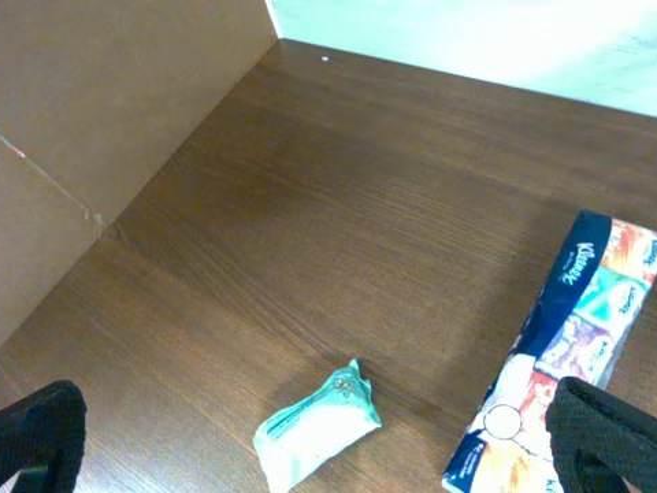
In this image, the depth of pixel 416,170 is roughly 21 in.
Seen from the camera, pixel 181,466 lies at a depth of 17 in.
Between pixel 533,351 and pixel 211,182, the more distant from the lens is pixel 211,182.
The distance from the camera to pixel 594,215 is 15 in.
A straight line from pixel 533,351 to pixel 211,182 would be 18 in long.
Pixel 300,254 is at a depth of 20 in.
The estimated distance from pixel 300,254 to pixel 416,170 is 7 in.
